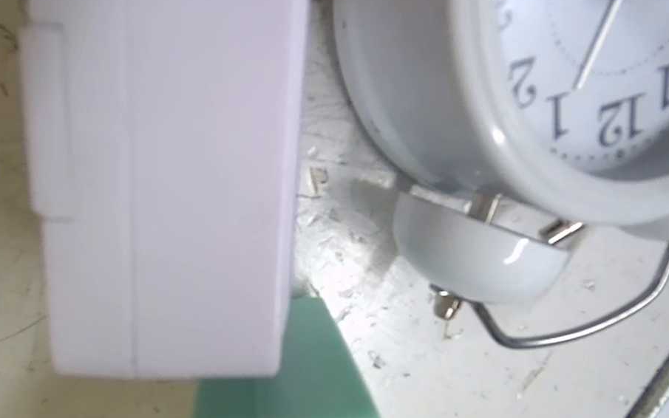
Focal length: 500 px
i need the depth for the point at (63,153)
Approximately 5.4 centimeters.
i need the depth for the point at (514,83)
Approximately 9.6 centimeters.
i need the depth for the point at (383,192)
Approximately 12.9 centimeters.
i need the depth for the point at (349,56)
Approximately 11.2 centimeters.
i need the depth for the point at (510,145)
Approximately 8.6 centimeters.
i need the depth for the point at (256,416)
Approximately 6.9 centimeters.
